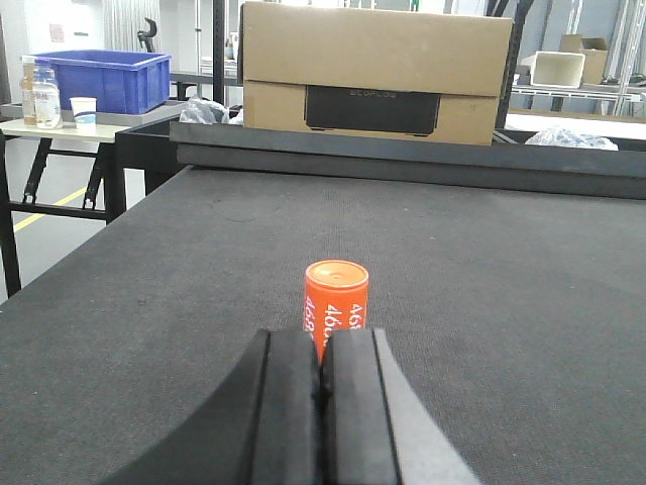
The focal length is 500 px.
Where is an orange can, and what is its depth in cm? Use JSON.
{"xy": [337, 304], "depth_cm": 33.6}
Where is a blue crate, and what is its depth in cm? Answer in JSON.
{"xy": [101, 78], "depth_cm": 142.9}
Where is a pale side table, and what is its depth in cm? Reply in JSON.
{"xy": [65, 130], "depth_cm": 134.7}
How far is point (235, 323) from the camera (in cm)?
43.2
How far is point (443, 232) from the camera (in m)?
0.68
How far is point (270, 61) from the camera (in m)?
0.87
